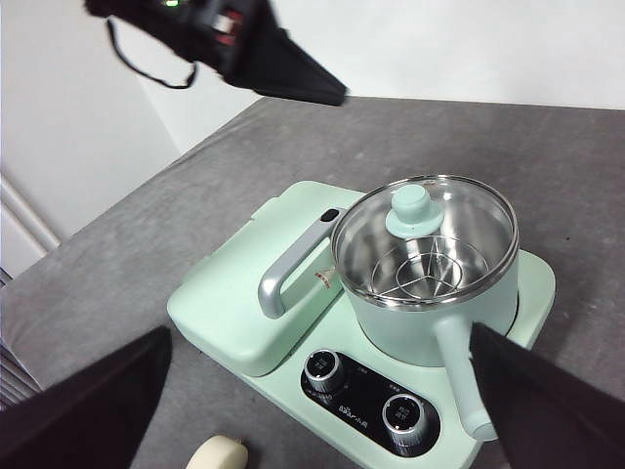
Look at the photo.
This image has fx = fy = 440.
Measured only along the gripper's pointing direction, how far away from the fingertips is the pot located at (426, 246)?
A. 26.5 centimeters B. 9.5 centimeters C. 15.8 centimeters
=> A
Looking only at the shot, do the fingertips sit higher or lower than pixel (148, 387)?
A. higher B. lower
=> A
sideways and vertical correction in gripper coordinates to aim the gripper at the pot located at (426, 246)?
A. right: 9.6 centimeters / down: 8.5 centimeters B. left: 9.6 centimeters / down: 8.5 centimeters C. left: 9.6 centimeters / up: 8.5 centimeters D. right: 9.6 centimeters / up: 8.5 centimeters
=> A
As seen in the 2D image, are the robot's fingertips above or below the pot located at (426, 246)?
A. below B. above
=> A
